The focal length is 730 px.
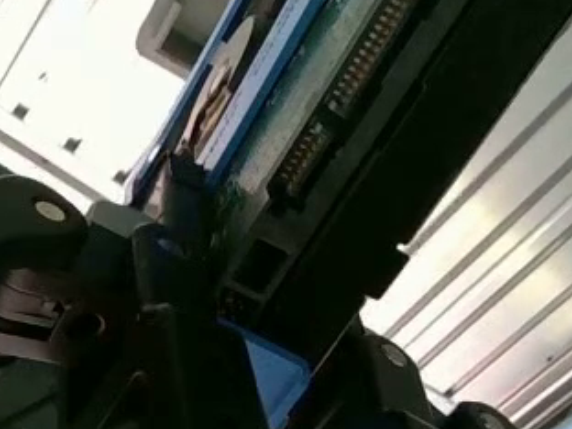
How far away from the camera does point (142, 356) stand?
0.10m

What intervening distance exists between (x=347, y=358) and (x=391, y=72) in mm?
51

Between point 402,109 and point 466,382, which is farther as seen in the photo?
point 466,382

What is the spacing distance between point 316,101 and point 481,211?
436 millimetres

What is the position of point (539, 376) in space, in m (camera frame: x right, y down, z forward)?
(0.203, 0.131, 0.602)

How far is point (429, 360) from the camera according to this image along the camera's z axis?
1.934ft

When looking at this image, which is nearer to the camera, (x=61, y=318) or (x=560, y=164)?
(x=61, y=318)

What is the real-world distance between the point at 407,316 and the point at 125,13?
303 mm

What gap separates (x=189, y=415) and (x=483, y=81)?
65 millimetres

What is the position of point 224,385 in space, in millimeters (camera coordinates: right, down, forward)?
(-8, 22, 90)

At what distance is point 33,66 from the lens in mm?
464

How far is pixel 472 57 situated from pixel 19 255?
0.232 feet

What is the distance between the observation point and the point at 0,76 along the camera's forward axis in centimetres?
46.5

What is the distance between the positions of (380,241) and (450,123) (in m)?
0.02

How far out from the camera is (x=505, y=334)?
1.906ft

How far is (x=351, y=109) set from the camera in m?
0.11

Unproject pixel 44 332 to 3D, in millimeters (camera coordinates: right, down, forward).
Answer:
(-37, 18, 108)

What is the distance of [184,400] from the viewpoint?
83 millimetres

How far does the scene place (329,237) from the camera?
0.383 ft

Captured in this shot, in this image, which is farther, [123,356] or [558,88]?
[558,88]

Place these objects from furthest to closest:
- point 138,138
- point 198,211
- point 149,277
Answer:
point 138,138 > point 198,211 > point 149,277

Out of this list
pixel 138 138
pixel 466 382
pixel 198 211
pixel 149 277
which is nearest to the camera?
pixel 149 277

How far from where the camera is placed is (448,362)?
591 millimetres
